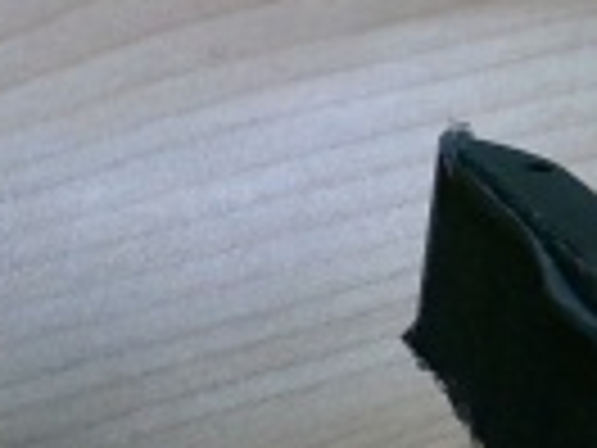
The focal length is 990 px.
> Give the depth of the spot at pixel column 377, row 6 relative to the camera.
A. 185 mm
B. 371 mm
A
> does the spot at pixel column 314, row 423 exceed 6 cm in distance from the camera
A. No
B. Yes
B
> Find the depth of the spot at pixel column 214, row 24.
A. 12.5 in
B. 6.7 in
B
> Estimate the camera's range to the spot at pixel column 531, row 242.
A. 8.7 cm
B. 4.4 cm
A
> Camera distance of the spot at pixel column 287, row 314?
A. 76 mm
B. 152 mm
B
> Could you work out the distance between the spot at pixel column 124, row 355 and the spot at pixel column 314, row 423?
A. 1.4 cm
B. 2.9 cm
B
